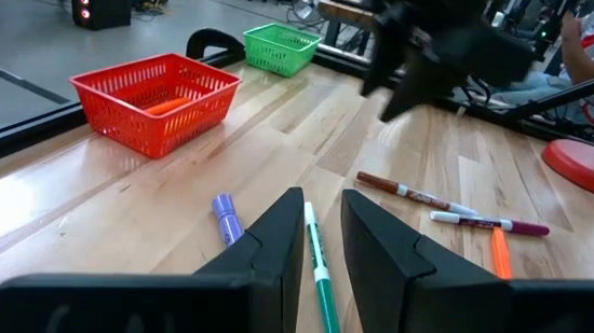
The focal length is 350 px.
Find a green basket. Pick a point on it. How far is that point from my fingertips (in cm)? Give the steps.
Where the fingertips would meet: pixel (329, 208), depth ≈ 11.0 cm
Green basket: pixel (281, 46), depth ≈ 62.6 cm
Forward = object depth − fingertip depth = 62.6 − 11.0 = 51.6 cm
Right of the fingertips ≈ -3.9 cm
Down from the fingertips ≈ -19.9 cm
Total distance = √(forward² + right² + down²) = √(51.6² + (-3.9)² + (-19.9)²) = 55.4 cm
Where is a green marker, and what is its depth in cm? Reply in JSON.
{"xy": [324, 293], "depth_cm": 24.6}
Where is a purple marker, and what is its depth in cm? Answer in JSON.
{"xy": [224, 208], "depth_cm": 29.2}
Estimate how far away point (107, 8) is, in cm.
338.2
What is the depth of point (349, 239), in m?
0.095
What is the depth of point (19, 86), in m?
2.148
